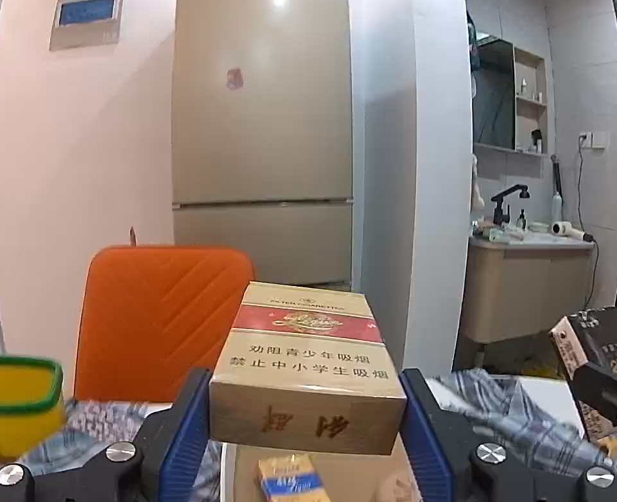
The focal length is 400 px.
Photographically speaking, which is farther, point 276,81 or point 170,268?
point 276,81

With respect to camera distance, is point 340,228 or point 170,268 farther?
point 340,228

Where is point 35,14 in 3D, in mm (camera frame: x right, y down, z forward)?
(-1168, -1053, 1175)

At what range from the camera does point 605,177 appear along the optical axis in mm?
1583

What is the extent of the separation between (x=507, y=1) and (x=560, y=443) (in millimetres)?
2290

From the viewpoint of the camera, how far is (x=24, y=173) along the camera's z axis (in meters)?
1.303

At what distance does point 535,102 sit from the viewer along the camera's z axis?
1761 millimetres

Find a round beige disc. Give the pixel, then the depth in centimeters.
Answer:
[396, 493], 30.8 centimeters

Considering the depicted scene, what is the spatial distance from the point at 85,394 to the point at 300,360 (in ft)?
2.409

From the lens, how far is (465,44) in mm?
1227

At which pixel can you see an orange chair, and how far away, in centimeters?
(162, 313), 67.6 centimeters

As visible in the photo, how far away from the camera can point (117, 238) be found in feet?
4.778

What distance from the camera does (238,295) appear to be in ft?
2.205

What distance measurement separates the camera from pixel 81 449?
0.324 m

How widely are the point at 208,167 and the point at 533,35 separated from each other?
203.0 cm

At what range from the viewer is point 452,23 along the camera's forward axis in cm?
120.0

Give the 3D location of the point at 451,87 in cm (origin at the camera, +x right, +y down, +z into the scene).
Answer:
(49.9, -57.7, 124.1)

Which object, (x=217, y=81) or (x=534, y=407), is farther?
(x=217, y=81)

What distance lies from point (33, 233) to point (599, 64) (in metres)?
2.847
